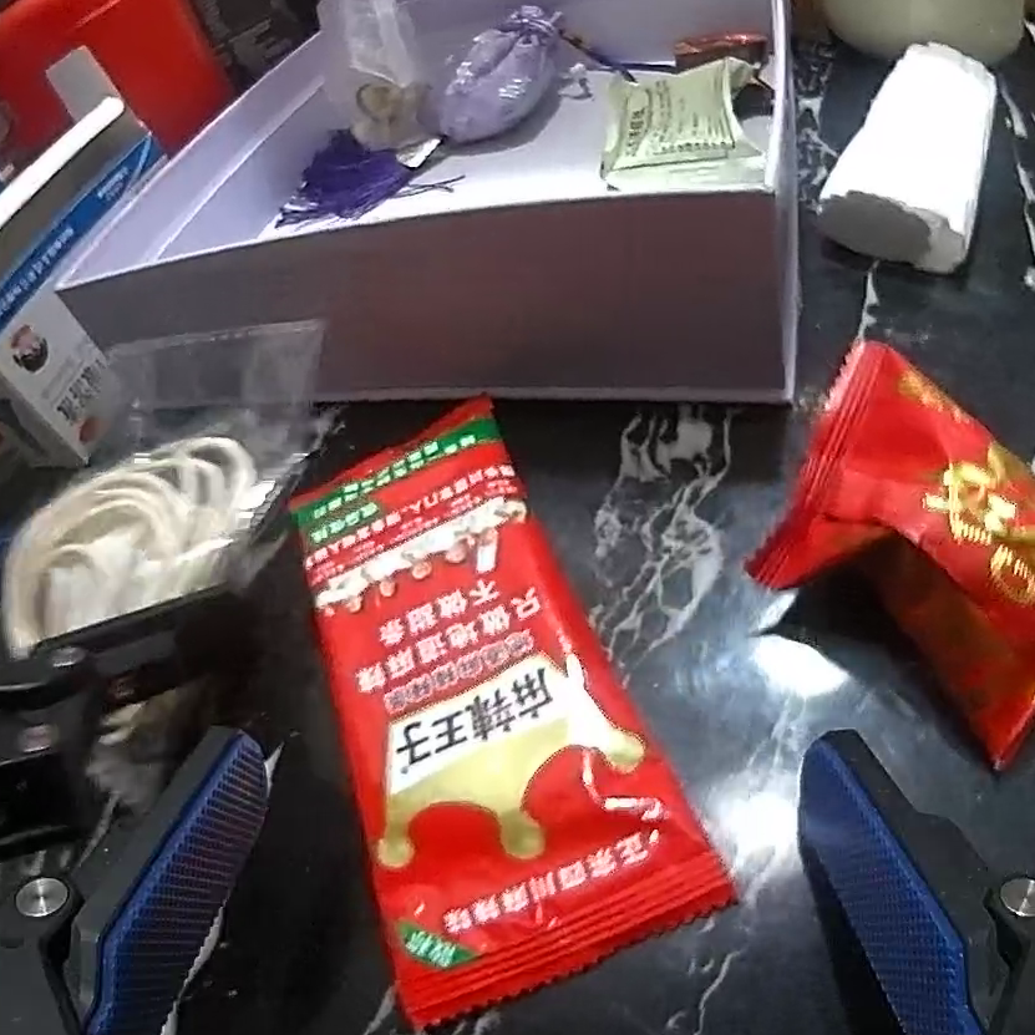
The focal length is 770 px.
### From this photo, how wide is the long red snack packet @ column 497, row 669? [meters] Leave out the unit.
0.055

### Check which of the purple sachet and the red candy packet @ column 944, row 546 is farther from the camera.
purple sachet

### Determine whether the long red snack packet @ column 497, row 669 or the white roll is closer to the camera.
long red snack packet

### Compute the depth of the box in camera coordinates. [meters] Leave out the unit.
0.167

